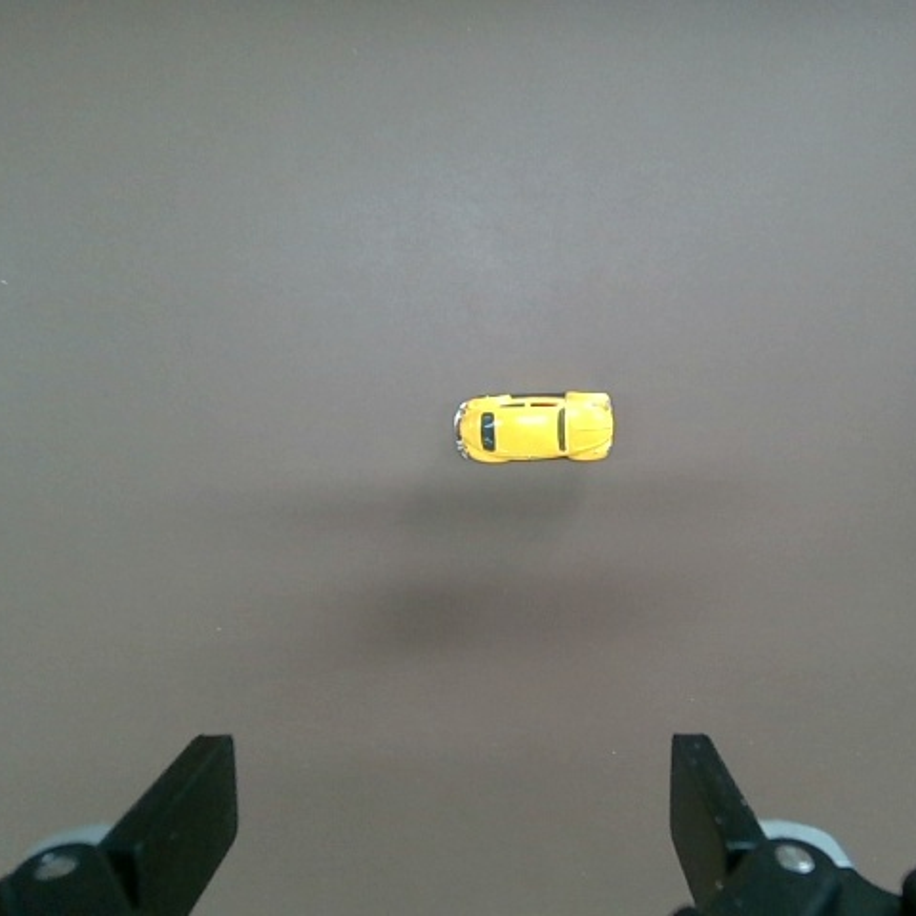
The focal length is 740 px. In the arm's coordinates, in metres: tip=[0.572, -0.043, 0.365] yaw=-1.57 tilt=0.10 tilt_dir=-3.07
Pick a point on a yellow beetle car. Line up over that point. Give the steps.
Yellow beetle car: pixel (499, 428)
Where the gripper would land: (483, 461)
Gap right in the image ≈ 0.011 m
Gap up in the image ≈ 0.024 m
Image right, in the arm's axes = (cos(yaw), sin(yaw)) = (cos(-1.57), sin(-1.57)) = (0.001, -1.000)
Image up, in the arm's axes = (-sin(yaw), cos(yaw)) = (1.000, 0.001)
Move = gap right × image right + gap up × image up = 0.011 × (0.001, -1.000) + 0.024 × (1.000, 0.001) = (0.024, -0.011) m
Goal = tip + move = (0.572, -0.043) + (0.024, -0.011) = (0.596, -0.054) m
Length of the move = √(0.024² + (-0.011)²) = 0.026 m
Lined up before the move (within 0.02 m)? 0.026 ≥ 0.02, so no
